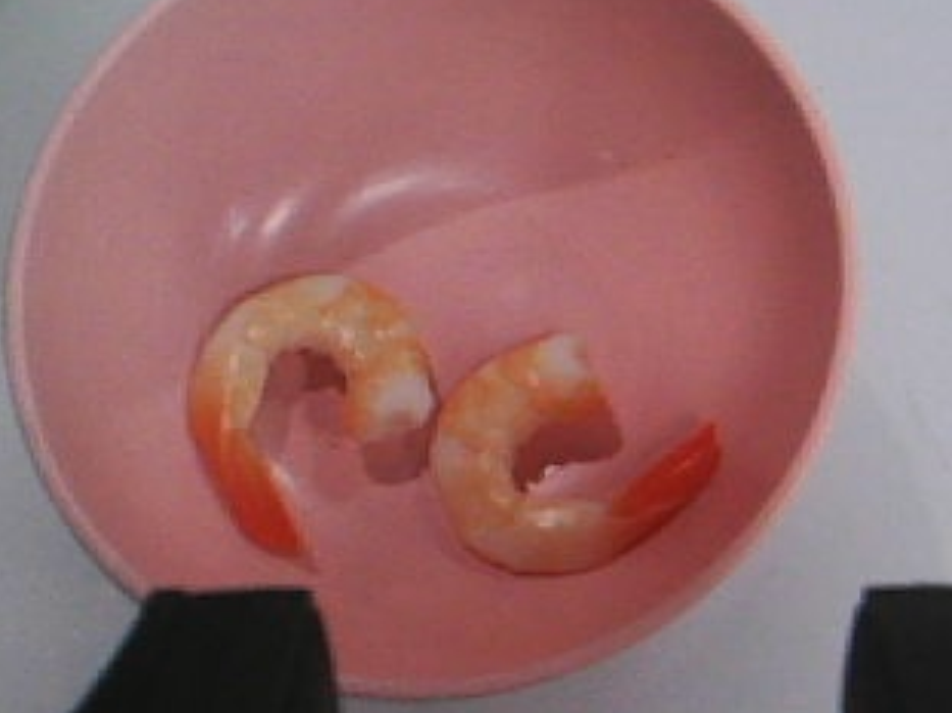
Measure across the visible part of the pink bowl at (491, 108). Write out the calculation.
Actual size ~ 13.0 cm
Edges: (63, 120), (806, 454)
Size in the image = sqrt((806 - 63)**2 + (454 - 120)**2) = 815 px
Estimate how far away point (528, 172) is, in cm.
28.8
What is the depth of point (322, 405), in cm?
27.6
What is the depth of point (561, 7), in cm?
26.5
